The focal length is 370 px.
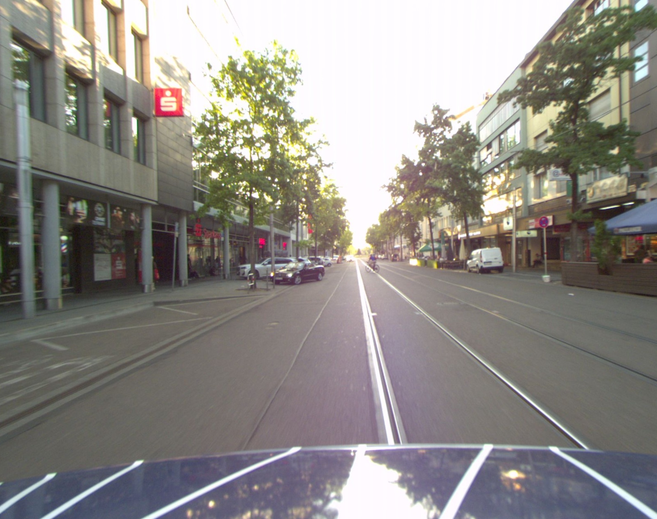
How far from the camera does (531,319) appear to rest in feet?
28.5

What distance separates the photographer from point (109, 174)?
45.8ft

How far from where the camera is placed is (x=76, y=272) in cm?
1716

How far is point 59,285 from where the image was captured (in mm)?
12008

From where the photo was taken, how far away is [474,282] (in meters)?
19.3

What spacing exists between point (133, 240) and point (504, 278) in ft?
68.9

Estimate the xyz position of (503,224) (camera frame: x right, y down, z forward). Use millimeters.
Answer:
(14037, -2746, 28256)

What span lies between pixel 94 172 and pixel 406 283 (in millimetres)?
14276

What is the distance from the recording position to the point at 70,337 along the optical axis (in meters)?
8.83

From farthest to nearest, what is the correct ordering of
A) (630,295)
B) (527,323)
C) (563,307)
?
(630,295) → (563,307) → (527,323)

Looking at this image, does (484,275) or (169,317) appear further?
(484,275)

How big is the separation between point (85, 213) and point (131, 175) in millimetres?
2622

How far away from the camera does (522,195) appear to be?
29.5 m

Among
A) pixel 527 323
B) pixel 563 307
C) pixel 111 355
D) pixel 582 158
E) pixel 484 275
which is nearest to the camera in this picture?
pixel 111 355

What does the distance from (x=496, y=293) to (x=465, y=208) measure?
17.7 m

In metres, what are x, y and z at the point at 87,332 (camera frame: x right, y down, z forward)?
(-5.56, 1.71, 9.35)

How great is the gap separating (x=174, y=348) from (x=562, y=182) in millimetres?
26736

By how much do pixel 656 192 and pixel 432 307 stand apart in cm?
1166

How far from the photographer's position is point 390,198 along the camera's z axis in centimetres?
6250

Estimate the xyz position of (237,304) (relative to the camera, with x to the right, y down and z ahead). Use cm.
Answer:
(-322, 166, 1399)

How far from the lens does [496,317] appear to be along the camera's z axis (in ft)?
30.0

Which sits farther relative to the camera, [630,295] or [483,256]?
[483,256]

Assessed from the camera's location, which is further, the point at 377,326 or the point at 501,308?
the point at 501,308
